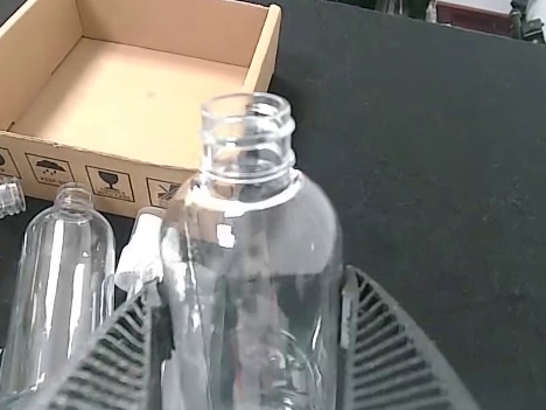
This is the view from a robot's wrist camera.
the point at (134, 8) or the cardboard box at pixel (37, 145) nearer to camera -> cardboard box at pixel (37, 145)
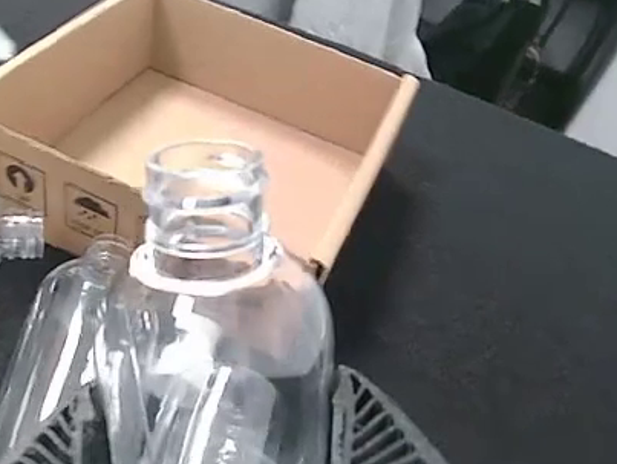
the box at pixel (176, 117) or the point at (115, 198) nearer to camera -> point at (115, 198)
